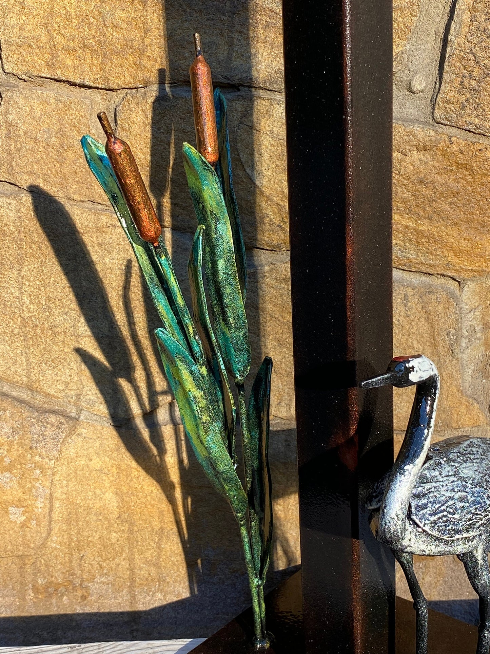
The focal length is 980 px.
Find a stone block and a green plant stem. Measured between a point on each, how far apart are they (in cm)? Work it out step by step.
Stone block: pixel (272, 328), depth: about 87.5 cm
Green plant stem: pixel (252, 531), depth: about 77.5 cm
Difference across the image: about 16.1 cm
Depth difference = 87.5 - 77.5 = 10.0 cm
Total distance = sqrt(difference across the image^2 + depth difference^2) = sqrt(16.1^2 + 10.0^2) = 19.0 cm
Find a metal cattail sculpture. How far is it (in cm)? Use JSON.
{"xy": [210, 318], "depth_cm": 76.7}
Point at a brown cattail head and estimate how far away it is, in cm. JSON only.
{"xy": [131, 183], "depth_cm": 66.9}
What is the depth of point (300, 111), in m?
0.668
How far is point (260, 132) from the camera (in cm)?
82.3
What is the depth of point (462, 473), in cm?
70.3
